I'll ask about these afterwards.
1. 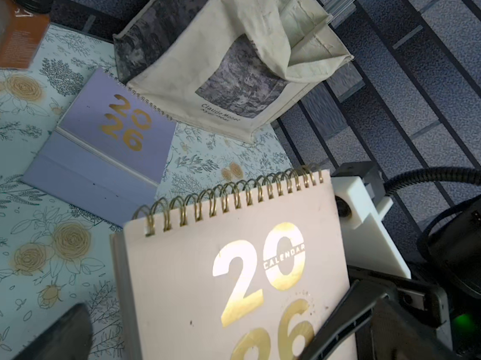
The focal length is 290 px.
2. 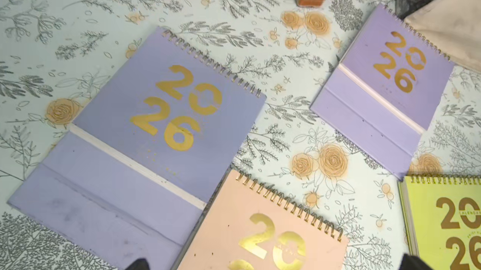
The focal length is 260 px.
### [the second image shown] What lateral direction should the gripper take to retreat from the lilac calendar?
left

